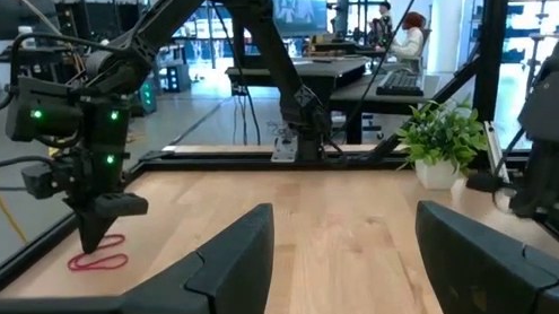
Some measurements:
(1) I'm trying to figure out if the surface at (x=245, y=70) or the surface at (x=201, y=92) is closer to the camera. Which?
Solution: The surface at (x=245, y=70).
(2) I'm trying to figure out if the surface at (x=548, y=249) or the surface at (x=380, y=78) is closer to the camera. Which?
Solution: The surface at (x=548, y=249).
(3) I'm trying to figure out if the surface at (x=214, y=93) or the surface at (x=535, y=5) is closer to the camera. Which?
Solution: The surface at (x=535, y=5).
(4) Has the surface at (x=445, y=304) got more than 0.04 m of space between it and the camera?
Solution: Yep.
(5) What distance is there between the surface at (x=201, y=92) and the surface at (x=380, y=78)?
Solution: 4.24 m.
